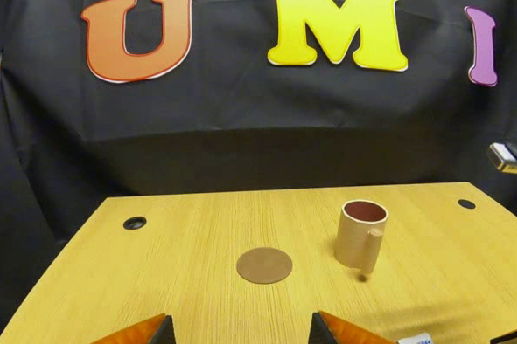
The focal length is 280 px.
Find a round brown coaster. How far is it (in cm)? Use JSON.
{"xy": [263, 264], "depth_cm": 42.5}
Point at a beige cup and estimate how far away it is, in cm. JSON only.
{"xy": [360, 230], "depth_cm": 37.7}
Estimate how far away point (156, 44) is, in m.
0.562
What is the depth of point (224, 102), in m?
0.639
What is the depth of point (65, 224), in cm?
73.9
